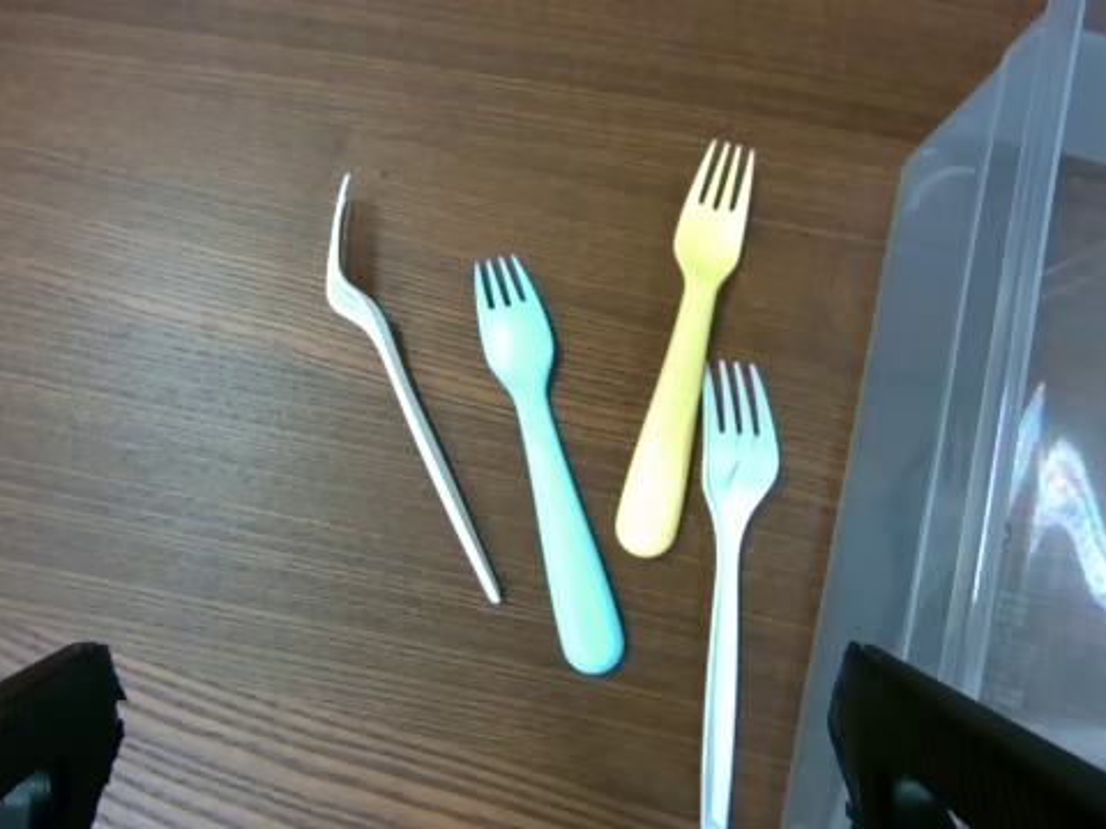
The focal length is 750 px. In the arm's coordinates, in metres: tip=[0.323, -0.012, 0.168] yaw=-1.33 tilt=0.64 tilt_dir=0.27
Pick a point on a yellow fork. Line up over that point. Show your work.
Yellow fork: at (715, 215)
Where the gripper would land: (484, 600)
Gap right in the picture ~ 0.087 m
Gap up in the picture ~ 0.145 m
Picture right, in the arm's axes = (cos(yaw), sin(yaw)) = (cos(-1.33), sin(-1.33)) = (0.238, -0.971)
Picture up, in the arm's axes = (-sin(yaw), cos(yaw)) = (0.971, 0.238)
Move = gap right * picture right + gap up * picture up = 0.087 * (0.238, -0.971) + 0.145 * (0.971, 0.238) = (0.162, -0.050) m
Goal = tip + move = (0.323, -0.012) + (0.162, -0.050) = (0.485, -0.062) m
Distance to move = sqrt(0.162**2 + (-0.050)**2) = 0.170 m
Lined up before moving (within 0.02 m)? 0.170 >= 0.02, so no
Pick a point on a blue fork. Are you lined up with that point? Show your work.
Blue fork: at (510, 309)
Where the gripper would land: (484, 600)
Gap right in the picture ~ 0.008 m
Gap up in the picture ~ 0.105 m
Picture right, in the arm's axes = (cos(yaw), sin(yaw)) = (cos(-1.33), sin(-1.33)) = (0.238, -0.971)
Picture up, in the arm's axes = (-sin(yaw), cos(yaw)) = (0.971, 0.238)
Move = gap right * picture right + gap up * picture up = 0.008 * (0.238, -0.971) + 0.105 * (0.971, 0.238) = (0.104, 0.017) m
Goal = tip + move = (0.323, -0.012) + (0.104, 0.017) = (0.427, 0.005) m
Distance to move = sqrt(0.104**2 + 0.017**2) = 0.105 m
Lined up (within 0.02 m)? 0.105 >= 0.02, so no
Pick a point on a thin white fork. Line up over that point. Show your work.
Thin white fork: at (740, 445)
Where the gripper would land: (484, 600)
Gap right in the picture ~ 0.091 m
Gap up in the picture ~ 0.055 m
Picture right, in the arm's axes = (cos(yaw), sin(yaw)) = (cos(-1.33), sin(-1.33)) = (0.238, -0.971)
Picture up, in the arm's axes = (-sin(yaw), cos(yaw)) = (0.971, 0.238)
Move = gap right * picture right + gap up * picture up = 0.091 * (0.238, -0.971) + 0.055 * (0.971, 0.238) = (0.075, -0.075) m
Goal = tip + move = (0.323, -0.012) + (0.075, -0.075) = (0.398, -0.087) m
Distance to move = sqrt(0.075**2 + (-0.075)**2) = 0.106 m
Lined up before moving (within 0.02 m)? 0.106 >= 0.02, so no
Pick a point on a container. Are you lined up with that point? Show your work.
Container: at (1021, 549)
Where the gripper would land: (484, 600)
Gap right in the picture ~ 0.195 m
Gap up in the picture ~ 0.020 m
Picture right, in the arm's axes = (cos(yaw), sin(yaw)) = (cos(-1.33), sin(-1.33)) = (0.238, -0.971)
Picture up, in the arm's axes = (-sin(yaw), cos(yaw)) = (0.971, 0.238)
Move = gap right * picture right + gap up * picture up = 0.195 * (0.238, -0.971) + 0.020 * (0.971, 0.238) = (0.066, -0.185) m
Goal = tip + move = (0.323, -0.012) + (0.066, -0.185) = (0.389, -0.197) m
Distance to move = sqrt(0.066**2 + (-0.185)**2) = 0.196 m
Lined up (within 0.02 m)? 0.196 >= 0.02, so no
